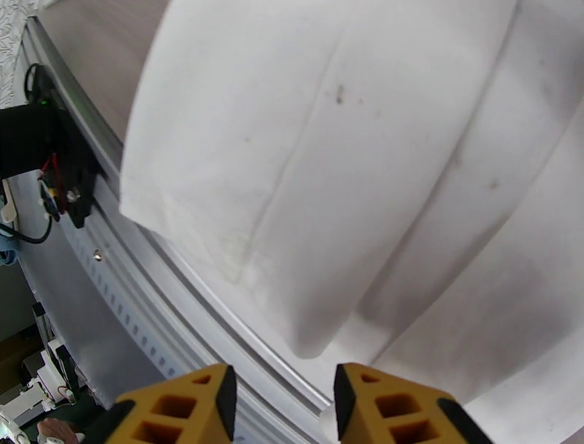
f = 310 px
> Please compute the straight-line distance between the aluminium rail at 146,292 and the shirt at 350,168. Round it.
Best guess: 16 centimeters.
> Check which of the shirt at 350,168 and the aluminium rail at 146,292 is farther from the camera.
the aluminium rail
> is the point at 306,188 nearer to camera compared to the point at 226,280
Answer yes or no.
Yes.
